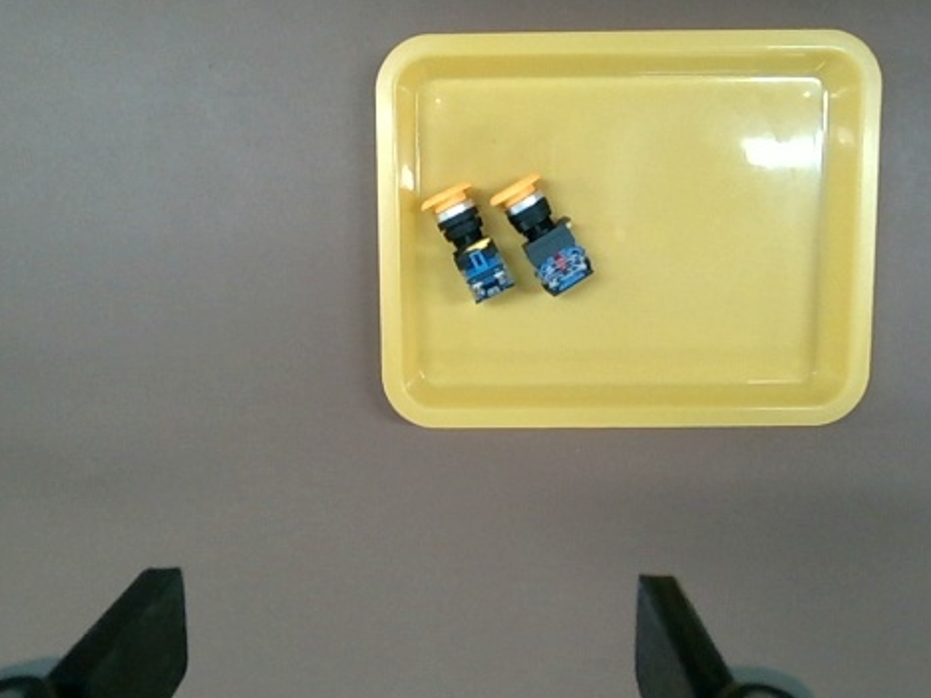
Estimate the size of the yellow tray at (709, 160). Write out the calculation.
True span ≈ 33.6 cm
Edge pixels: (377, 231), (875, 226)
Span in the image = √((875 - 377)² + (231 - 226)²) = 498 px
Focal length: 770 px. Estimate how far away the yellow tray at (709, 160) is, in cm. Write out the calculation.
Distance from the camera = focal length · true span / span in the image = 770 · 33.6 / 498 = 52.0 cm
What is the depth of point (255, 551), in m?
0.57
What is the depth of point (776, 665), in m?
0.57
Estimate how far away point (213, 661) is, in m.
0.58
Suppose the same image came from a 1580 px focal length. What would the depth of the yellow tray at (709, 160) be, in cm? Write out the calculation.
Distance from the camera = focal length · true span / span in the image = 1580 · 33.6 / 498 = 106.6 cm
